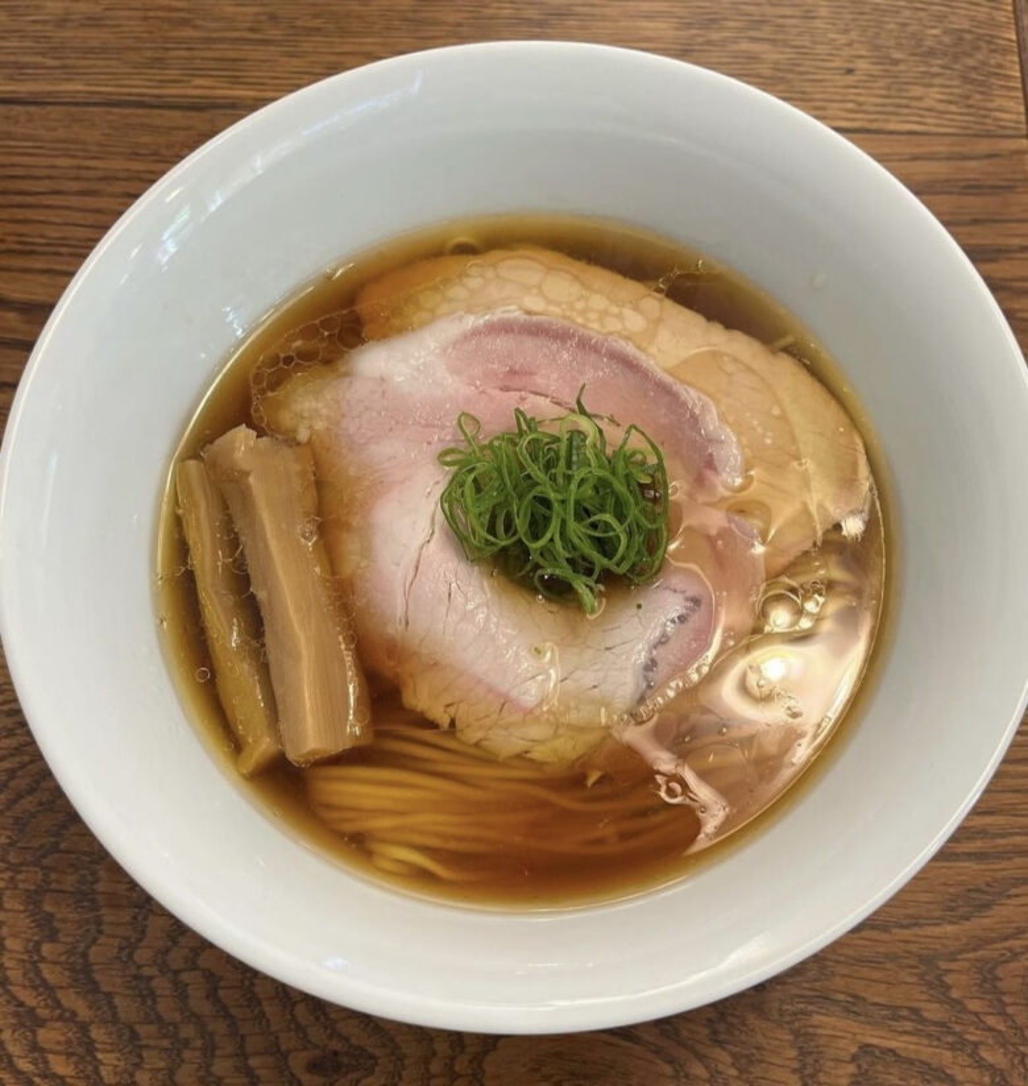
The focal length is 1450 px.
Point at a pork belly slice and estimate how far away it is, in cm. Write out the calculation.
Position in the image: (682, 345)
Edges: (417, 262), (867, 484)
Apparent size = √((867 − 417)² + (484 − 262)²) = 502 px
Physical size ≈ 10.4 cm
Distance from the camera = focal length × physical size / apparent size = 1450 × 10.4 / 502 = 30.0 cm
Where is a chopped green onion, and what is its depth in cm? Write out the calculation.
Position in the image: (558, 504)
Edges: (439, 461), (666, 533)
Apparent size = √((666 − 439)² + (533 − 461)²) = 238 px
Physical size ≈ 4.6 cm
Distance from the camera = focal length × physical size / apparent size = 1450 × 4.6 / 238 = 28.0 cm
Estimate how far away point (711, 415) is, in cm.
29.5
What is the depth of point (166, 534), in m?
0.294
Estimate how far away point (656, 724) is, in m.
0.290
